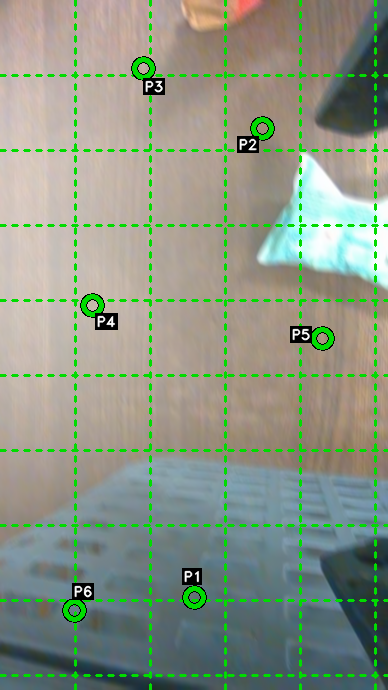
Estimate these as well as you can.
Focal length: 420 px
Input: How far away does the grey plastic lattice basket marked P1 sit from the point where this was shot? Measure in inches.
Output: approximately 6.4 inches
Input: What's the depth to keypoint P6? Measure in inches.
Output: approximately 6.0 inches
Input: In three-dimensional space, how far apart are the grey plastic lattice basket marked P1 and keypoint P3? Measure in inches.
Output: approximately 15.5 inches
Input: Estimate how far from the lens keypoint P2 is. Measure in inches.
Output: approximately 13.5 inches
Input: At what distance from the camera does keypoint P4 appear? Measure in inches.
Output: approximately 15.3 inches
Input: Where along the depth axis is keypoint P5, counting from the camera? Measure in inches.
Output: approximately 13.7 inches
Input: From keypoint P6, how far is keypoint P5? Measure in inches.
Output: approximately 10.6 inches
